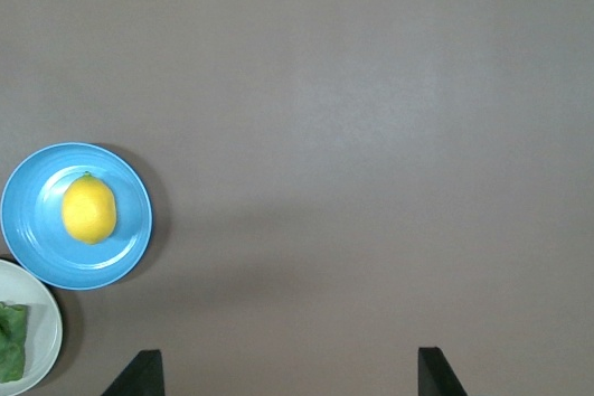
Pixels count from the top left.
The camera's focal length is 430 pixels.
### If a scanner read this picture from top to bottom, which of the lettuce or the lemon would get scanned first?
the lemon

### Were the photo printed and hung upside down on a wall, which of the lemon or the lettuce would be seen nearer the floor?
the lemon

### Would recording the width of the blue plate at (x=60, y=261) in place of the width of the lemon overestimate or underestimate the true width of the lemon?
overestimate

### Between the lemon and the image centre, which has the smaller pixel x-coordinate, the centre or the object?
the object

